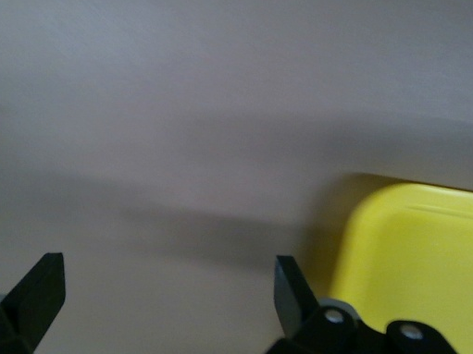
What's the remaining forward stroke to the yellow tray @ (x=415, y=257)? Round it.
3 inches
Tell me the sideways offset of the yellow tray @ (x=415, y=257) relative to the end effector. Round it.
7 inches to the right
